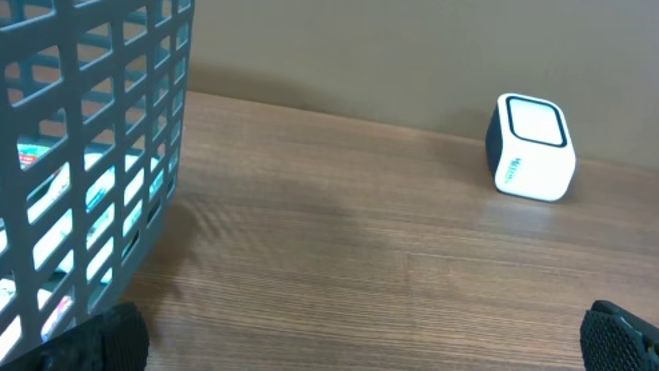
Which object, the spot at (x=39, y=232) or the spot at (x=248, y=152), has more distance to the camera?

the spot at (x=248, y=152)

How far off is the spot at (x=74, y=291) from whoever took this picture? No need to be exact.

238 millimetres

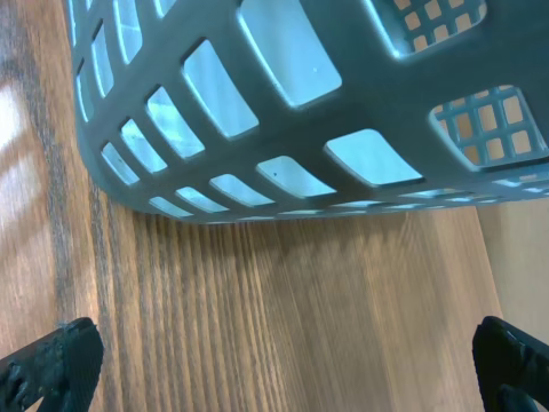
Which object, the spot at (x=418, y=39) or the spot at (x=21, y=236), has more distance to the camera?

the spot at (x=418, y=39)

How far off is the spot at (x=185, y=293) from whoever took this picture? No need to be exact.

200 millimetres

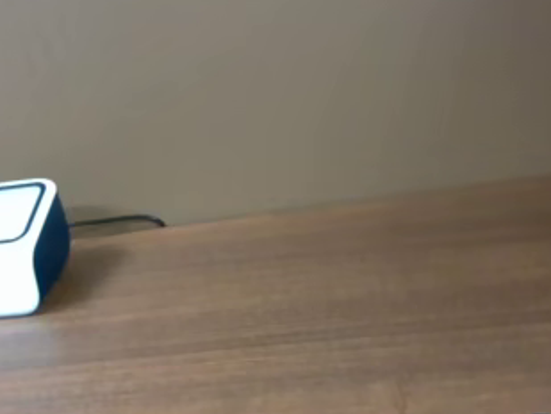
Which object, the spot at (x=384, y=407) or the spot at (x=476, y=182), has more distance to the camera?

the spot at (x=476, y=182)

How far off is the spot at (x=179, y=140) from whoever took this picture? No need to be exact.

604 millimetres

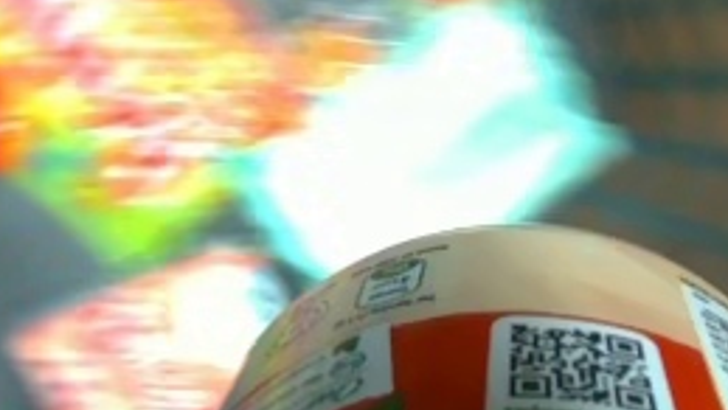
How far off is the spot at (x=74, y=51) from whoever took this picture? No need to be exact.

294 millimetres

